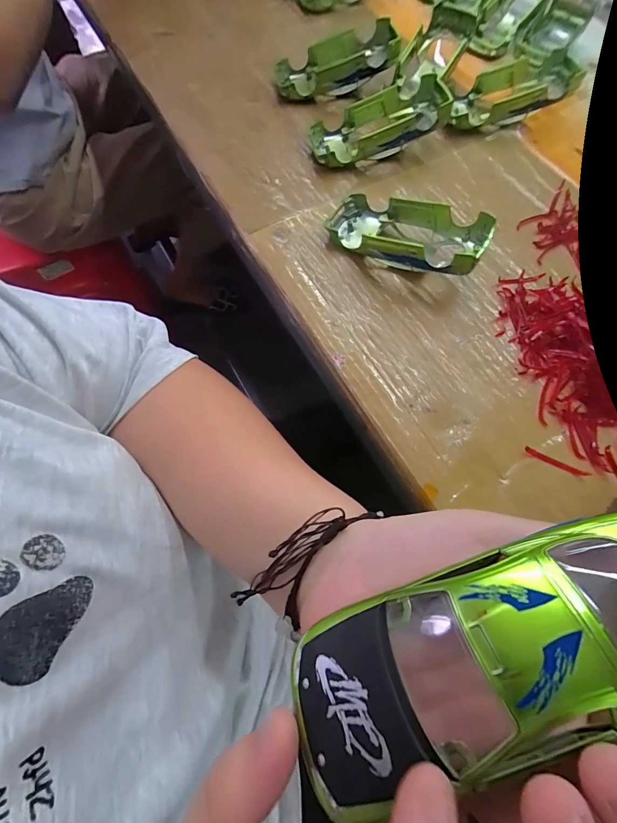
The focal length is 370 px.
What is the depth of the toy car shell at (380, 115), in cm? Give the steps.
Edge pixels: (312, 158), (449, 90)
Physical size ≈ 15.3 cm
Size in pixels = √((449 − 312)² + (158 − 90)²) = 153 px
Depth = focal length × physical size / size in pixels = 370 × 15.3 / 153 = 37.0 cm
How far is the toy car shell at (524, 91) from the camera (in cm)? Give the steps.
Edge pixels: (447, 123), (575, 61)
Physical size ≈ 15.1 cm
Size in pixels = √((575 − 447)² + (123 − 61)²) = 142 px
Depth = focal length × physical size / size in pixels = 370 × 15.1 / 142 = 39.3 cm
